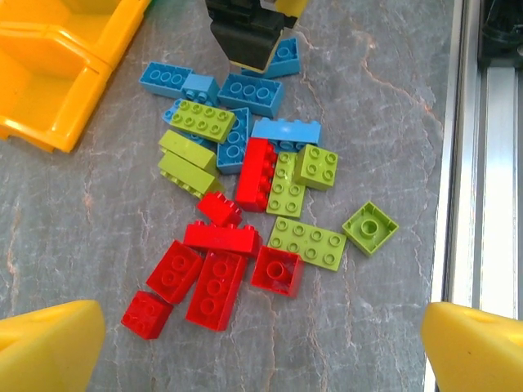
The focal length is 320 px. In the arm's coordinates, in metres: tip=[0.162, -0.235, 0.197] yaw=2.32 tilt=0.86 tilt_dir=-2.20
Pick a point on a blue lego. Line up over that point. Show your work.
Blue lego: pixel (258, 94)
Going straight down, the gripper lands at: (314, 323)
Gap right in the picture ≈ -0.041 m
Gap up in the picture ≈ 0.224 m
Picture right, in the arm's axes = (cos(yaw), sin(yaw)) = (cos(2.32), sin(2.32)) = (-0.681, 0.732)
Picture up, in the arm's axes = (-sin(yaw), cos(yaw)) = (-0.732, -0.681)
Move = gap right * picture right + gap up * picture up = -0.041 * (-0.681, 0.732) + 0.224 * (-0.732, -0.681) = (-0.136, -0.183) m
New position = tip + move = (0.162, -0.235) + (-0.136, -0.183) = (0.026, -0.418) m
Length of the move = sqrt((-0.136)^2 + (-0.183)^2) = 0.228 m
Lined up already (within 0.02 m)? 0.228 >= 0.02, so no
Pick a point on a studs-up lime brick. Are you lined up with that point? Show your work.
Studs-up lime brick: pixel (320, 247)
Going straight down, the gripper lands at: (314, 323)
Gap right in the picture ≈ 0.010 m
Gap up in the picture ≈ 0.060 m
Picture right, in the arm's axes = (cos(yaw), sin(yaw)) = (cos(2.32), sin(2.32)) = (-0.681, 0.732)
Picture up, in the arm's axes = (-sin(yaw), cos(yaw)) = (-0.732, -0.681)
Move = gap right * picture right + gap up * picture up = 0.010 * (-0.681, 0.732) + 0.060 * (-0.732, -0.681) = (-0.051, -0.034) m
New position = tip + move = (0.162, -0.235) + (-0.051, -0.034) = (0.111, -0.269) m
Length of the move = sqrt((-0.051)^2 + (-0.034)^2) = 0.061 m
Lined up (within 0.02 m)? 0.061 >= 0.02, so no
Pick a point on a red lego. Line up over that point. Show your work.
Red lego: pixel (211, 305)
Going straight down, the gripper lands at: (314, 323)
Gap right in the picture ≈ -0.085 m
Gap up in the picture ≈ 0.015 m
Picture right, in the arm's axes = (cos(yaw), sin(yaw)) = (cos(2.32), sin(2.32)) = (-0.681, 0.732)
Picture up, in the arm's axes = (-sin(yaw), cos(yaw)) = (-0.732, -0.681)
Move = gap right * picture right + gap up * picture up = -0.085 * (-0.681, 0.732) + 0.015 * (-0.732, -0.681) = (0.047, -0.072) m
New position = tip + move = (0.162, -0.235) + (0.047, -0.072) = (0.209, -0.307) m
Length of the move = sqrt(0.047^2 + (-0.072)^2) = 0.086 m
Lined up already (within 0.02 m)? 0.086 >= 0.02, so no
